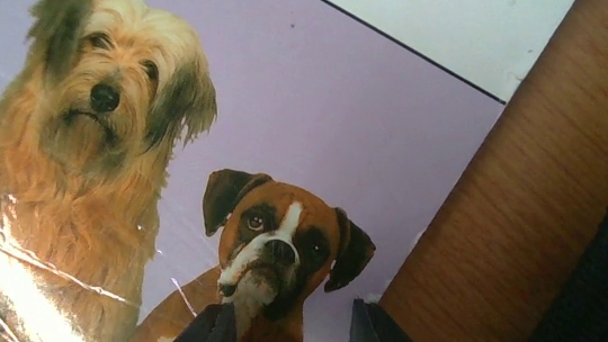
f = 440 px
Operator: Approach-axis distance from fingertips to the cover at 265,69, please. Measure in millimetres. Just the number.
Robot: 19
